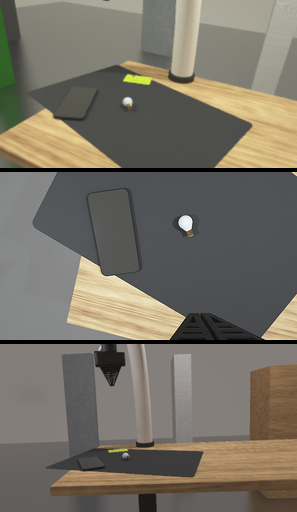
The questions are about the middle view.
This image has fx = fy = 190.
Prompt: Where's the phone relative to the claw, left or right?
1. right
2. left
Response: 2

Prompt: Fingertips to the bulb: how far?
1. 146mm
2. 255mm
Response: 2

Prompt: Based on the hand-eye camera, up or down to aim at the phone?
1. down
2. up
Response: 2

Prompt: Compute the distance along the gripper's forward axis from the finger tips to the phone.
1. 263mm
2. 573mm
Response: 1

